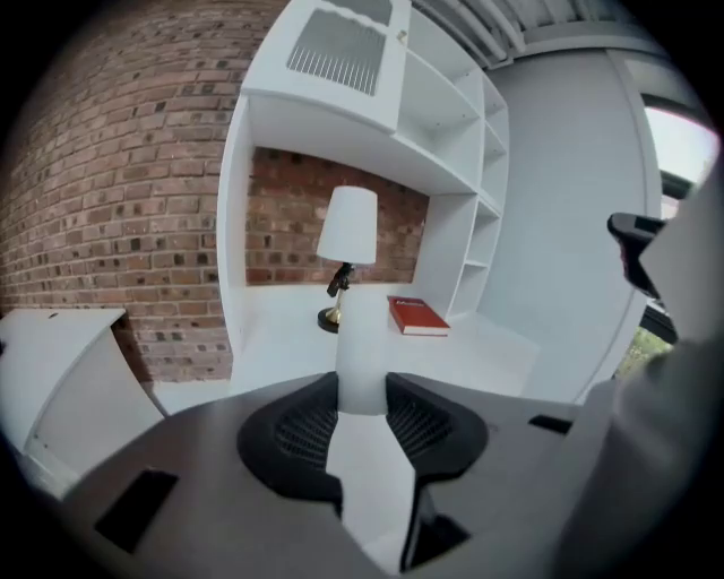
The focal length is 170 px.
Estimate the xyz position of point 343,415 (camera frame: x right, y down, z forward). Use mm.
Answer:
(-26, 213, 245)

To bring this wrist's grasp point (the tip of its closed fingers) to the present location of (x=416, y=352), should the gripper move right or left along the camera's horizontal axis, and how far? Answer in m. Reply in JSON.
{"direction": "right", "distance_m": 0.151}

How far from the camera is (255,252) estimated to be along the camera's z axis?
1.714 feet

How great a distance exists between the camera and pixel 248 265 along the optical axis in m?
0.52

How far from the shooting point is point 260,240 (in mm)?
517

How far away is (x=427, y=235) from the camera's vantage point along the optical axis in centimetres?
71.4

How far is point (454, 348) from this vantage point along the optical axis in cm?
47.0

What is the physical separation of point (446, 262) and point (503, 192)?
48.1cm

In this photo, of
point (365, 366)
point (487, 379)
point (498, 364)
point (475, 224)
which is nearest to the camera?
point (365, 366)

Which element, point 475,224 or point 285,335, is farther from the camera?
point 475,224

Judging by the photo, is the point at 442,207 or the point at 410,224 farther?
the point at 410,224

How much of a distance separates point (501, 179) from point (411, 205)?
1.560ft

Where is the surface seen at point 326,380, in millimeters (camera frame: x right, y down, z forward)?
(-20, 58, 98)

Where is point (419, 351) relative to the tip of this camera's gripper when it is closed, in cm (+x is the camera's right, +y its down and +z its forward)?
(15.9, 12.3, 33.4)

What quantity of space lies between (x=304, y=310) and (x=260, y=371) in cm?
27.4

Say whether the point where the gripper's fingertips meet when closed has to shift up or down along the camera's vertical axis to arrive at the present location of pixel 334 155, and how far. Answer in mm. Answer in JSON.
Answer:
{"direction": "up", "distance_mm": 451}

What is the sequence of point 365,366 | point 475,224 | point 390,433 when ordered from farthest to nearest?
point 475,224 → point 390,433 → point 365,366

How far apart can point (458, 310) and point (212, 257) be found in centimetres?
103.2

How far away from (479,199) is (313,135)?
578 mm

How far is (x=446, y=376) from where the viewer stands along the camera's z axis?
0.36 metres

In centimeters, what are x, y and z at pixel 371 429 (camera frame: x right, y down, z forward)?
(2.0, 22.7, 22.7)

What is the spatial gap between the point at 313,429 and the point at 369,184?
734 millimetres

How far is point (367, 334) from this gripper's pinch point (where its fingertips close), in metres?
0.02

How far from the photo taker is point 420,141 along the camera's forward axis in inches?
22.54

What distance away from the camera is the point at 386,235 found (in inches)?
29.15

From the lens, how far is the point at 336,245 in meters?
0.38

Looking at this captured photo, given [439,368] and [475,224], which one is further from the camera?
[475,224]
